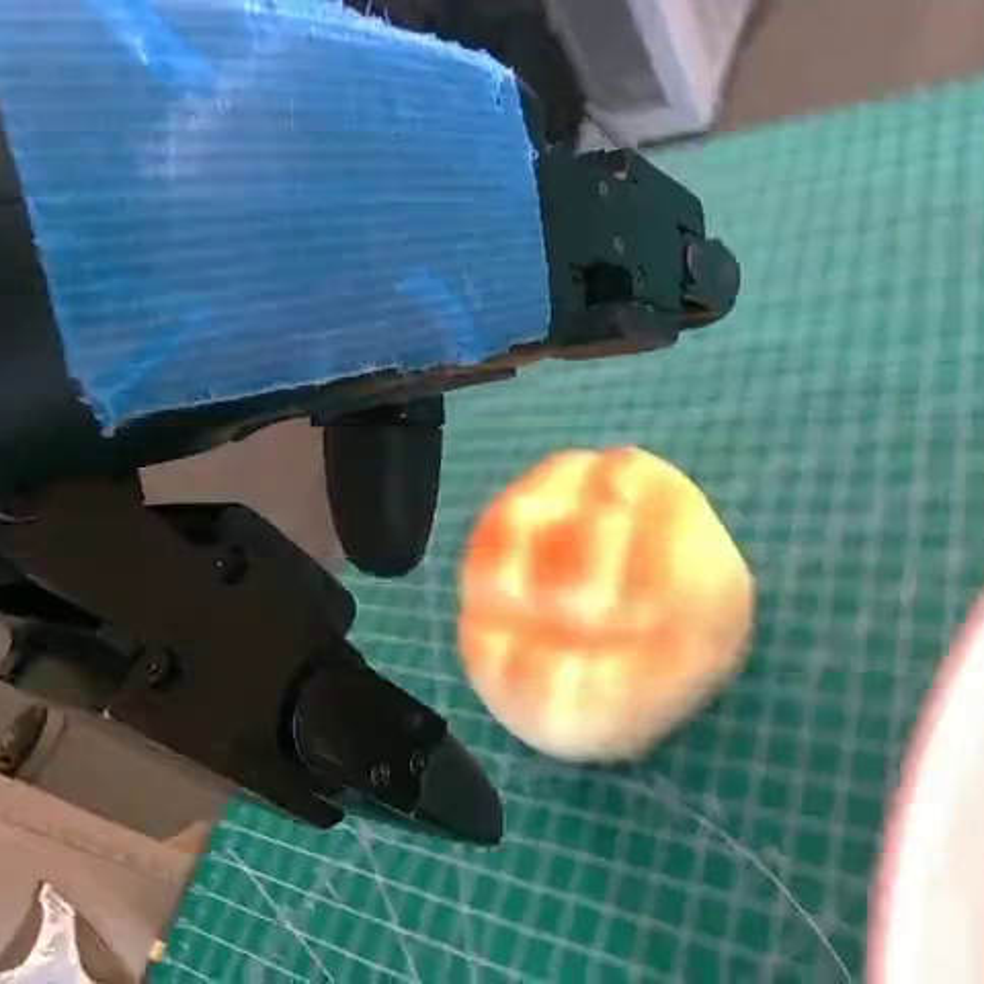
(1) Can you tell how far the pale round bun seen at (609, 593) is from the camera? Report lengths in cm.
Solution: 18.5cm
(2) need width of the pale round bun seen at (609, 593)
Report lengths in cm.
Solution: 7.3cm
